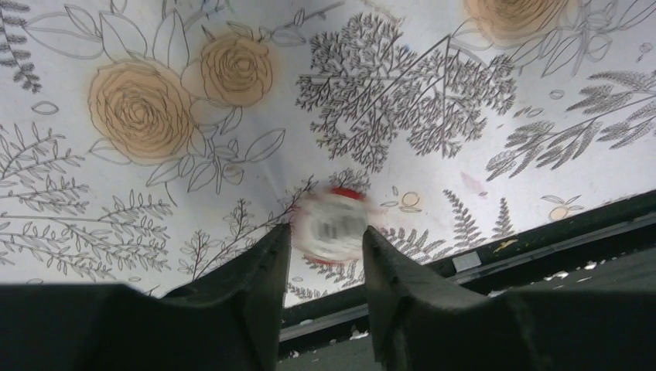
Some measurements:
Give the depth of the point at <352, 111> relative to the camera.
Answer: 13.2 centimeters
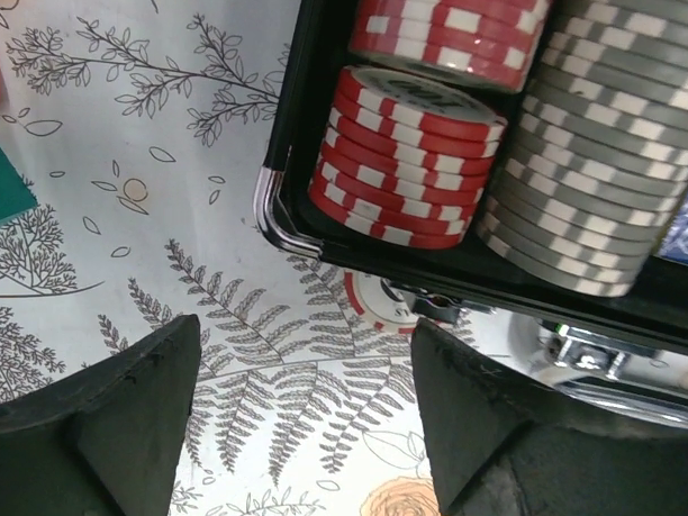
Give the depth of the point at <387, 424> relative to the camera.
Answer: 17.7 centimeters
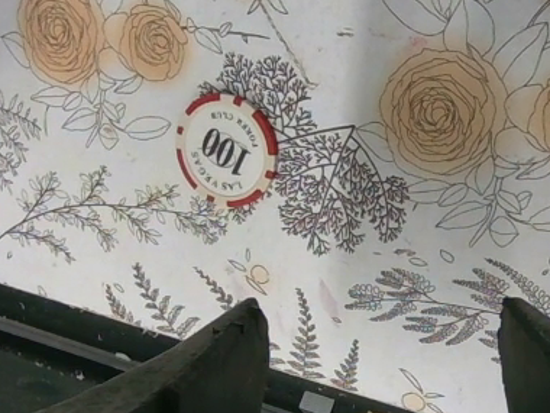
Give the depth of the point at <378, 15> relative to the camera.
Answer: 19.3 centimeters
